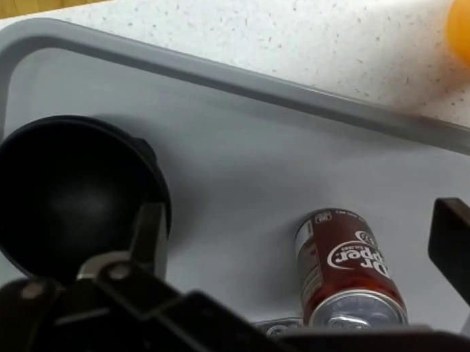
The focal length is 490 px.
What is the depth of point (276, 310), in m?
0.39
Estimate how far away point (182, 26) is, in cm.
33.0
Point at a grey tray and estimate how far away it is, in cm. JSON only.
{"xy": [274, 149], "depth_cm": 35.0}
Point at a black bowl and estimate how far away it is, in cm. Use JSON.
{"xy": [74, 175], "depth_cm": 35.2}
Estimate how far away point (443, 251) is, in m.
0.15
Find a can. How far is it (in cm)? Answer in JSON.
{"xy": [350, 294], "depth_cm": 26.3}
